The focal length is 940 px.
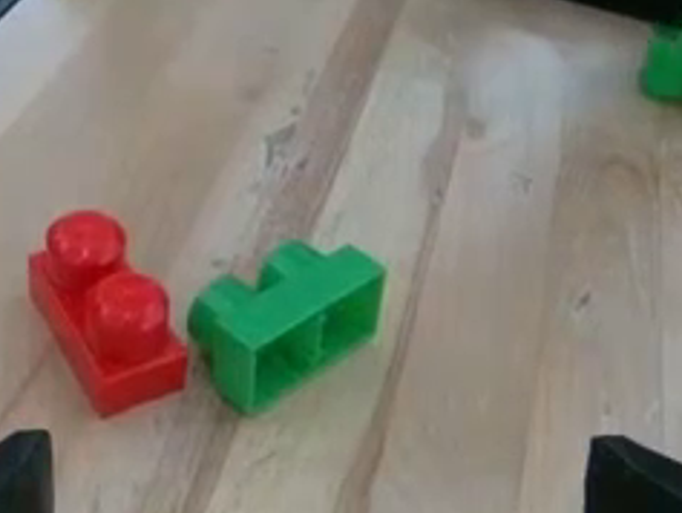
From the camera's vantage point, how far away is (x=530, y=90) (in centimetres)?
48.4

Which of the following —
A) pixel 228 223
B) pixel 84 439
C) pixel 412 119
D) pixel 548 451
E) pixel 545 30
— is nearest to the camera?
pixel 84 439

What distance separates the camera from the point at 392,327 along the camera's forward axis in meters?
0.348

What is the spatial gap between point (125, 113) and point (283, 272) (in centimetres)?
13.7

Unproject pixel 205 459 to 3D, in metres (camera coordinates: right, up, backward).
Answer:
(-0.044, -0.065, -0.290)

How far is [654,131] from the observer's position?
477mm

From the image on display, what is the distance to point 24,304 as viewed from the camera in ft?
1.049

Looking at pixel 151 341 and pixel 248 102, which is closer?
pixel 151 341

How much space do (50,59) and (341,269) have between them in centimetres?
20.1

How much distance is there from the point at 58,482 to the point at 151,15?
0.906ft

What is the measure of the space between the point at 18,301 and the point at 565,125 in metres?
0.277

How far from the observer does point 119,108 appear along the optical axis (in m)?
0.412

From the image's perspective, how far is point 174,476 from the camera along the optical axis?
28.2cm

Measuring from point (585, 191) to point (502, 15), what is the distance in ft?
0.487

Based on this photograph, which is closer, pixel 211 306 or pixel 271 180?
pixel 211 306

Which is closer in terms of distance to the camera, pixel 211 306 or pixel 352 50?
pixel 211 306

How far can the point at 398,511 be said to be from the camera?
29.1 centimetres

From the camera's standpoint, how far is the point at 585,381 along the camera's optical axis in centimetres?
34.7

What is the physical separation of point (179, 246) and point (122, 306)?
0.256 ft

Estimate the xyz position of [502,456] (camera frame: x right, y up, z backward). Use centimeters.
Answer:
(5.3, -6.7, -31.4)

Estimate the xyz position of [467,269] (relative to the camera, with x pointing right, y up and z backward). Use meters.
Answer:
(0.049, -0.006, -0.378)

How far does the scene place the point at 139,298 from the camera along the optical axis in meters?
0.283

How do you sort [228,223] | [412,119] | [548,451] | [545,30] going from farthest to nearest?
[545,30] > [412,119] > [228,223] > [548,451]
